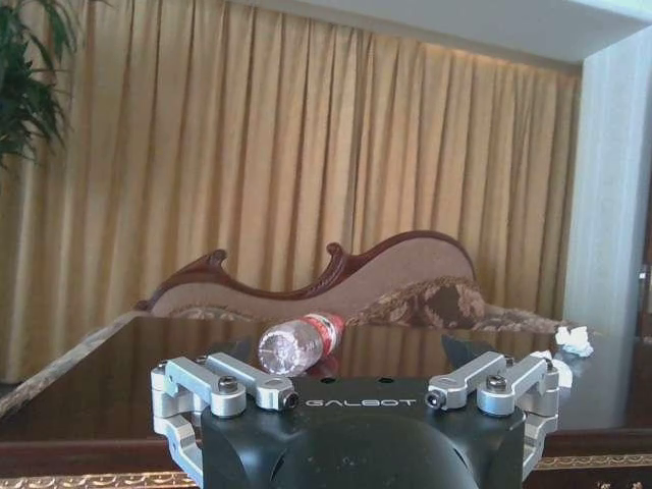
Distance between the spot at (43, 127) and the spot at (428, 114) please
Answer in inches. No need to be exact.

approximately 87 inches

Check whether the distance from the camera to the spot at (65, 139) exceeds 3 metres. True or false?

false

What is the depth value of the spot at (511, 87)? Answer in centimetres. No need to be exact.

approximately 285 centimetres

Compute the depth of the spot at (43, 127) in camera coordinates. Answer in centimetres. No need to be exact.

approximately 181 centimetres

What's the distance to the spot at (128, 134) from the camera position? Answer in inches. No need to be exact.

approximately 89 inches

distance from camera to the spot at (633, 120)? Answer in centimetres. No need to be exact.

approximately 214 centimetres

